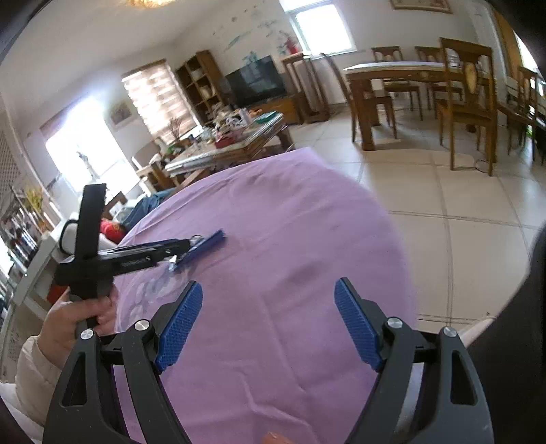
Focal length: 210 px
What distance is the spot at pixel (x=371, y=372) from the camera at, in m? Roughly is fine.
about 0.10 m
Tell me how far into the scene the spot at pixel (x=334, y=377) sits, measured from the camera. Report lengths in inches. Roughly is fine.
about 4 in
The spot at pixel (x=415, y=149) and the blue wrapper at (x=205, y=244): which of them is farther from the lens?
the spot at pixel (x=415, y=149)
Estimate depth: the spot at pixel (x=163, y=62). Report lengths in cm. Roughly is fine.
about 290 cm
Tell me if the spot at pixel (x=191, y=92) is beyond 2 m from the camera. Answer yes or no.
yes
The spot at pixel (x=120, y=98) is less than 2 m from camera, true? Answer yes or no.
no
